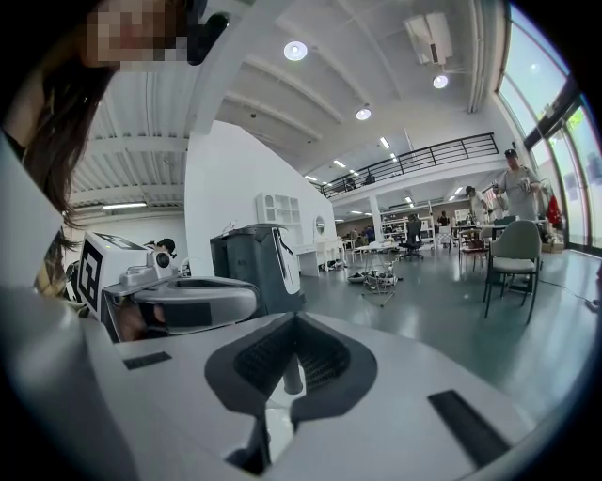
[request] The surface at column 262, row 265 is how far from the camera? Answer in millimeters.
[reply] 1312 mm
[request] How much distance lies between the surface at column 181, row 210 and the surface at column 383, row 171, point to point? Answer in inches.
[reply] 298.2 in
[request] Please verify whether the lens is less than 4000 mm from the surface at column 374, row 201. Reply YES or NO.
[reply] NO
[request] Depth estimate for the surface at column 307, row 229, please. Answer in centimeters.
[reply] 368.9 cm
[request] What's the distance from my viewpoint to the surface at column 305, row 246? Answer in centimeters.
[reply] 286.4 cm
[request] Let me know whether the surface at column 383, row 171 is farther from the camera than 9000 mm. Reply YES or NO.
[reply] NO
